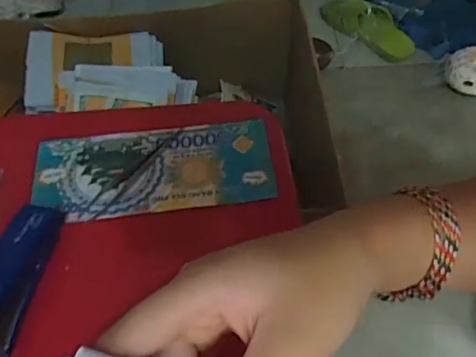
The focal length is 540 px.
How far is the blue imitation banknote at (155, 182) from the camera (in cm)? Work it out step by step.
Opposite edges: (32, 183), (271, 160)
Actual size ≈ 14.8 cm
Size in the image = sqrt((271 - 32)^2 + (183 - 160)^2) = 240 px
Depth = focal length * actual size / size in the image = 540 * 14.8 / 240 = 33.3 cm
